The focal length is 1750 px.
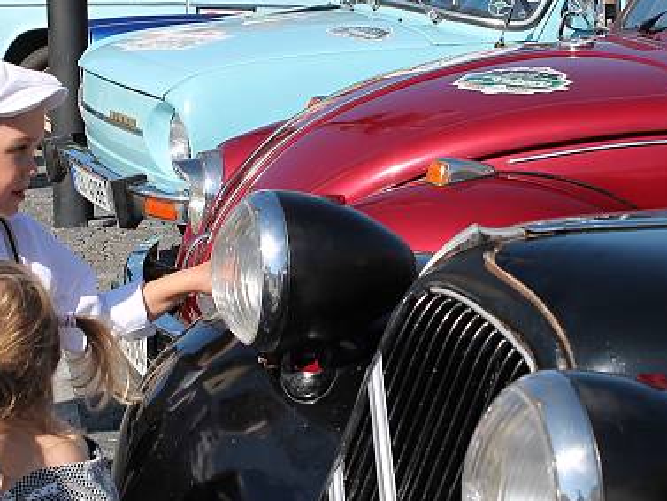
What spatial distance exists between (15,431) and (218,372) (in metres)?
0.75

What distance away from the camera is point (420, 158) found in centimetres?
491

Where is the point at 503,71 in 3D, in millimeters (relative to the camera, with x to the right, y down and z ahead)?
(523, -551, 5396)

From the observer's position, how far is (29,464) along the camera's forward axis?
9.16 ft

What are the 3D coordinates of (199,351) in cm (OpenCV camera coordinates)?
(-28, 21, 366)

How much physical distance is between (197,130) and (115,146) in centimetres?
102

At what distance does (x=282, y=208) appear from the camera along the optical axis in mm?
3318

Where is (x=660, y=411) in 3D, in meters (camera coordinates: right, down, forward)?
(0.36, 0.18, 1.93)

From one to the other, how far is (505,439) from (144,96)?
222 inches

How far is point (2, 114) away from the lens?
128 inches

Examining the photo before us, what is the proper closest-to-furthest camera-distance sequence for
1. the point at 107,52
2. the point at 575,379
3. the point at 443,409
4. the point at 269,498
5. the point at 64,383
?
the point at 575,379
the point at 443,409
the point at 269,498
the point at 64,383
the point at 107,52

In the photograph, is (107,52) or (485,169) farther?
(107,52)

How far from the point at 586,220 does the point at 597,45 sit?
289cm

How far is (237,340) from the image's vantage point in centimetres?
358

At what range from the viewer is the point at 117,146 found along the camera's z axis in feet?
25.8

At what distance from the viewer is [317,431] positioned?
3177 millimetres

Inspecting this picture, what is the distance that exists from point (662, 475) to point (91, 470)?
3.88 ft

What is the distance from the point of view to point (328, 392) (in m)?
3.28

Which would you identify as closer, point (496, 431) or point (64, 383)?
point (496, 431)

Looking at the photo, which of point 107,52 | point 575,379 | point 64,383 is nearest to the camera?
point 575,379

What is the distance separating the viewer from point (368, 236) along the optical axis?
3.35m

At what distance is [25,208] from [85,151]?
1.56m

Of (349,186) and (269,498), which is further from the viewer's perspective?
(349,186)
